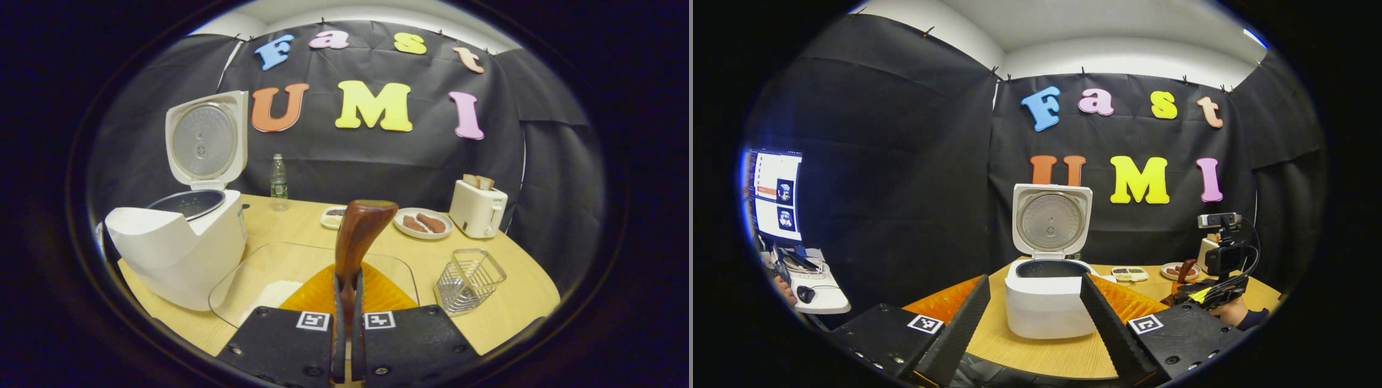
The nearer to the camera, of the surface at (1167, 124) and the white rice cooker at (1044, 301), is the white rice cooker at (1044, 301).
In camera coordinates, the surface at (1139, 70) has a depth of 1034 mm.
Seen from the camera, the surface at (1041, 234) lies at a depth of 552 mm.
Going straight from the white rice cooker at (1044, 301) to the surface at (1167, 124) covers 1231 mm.
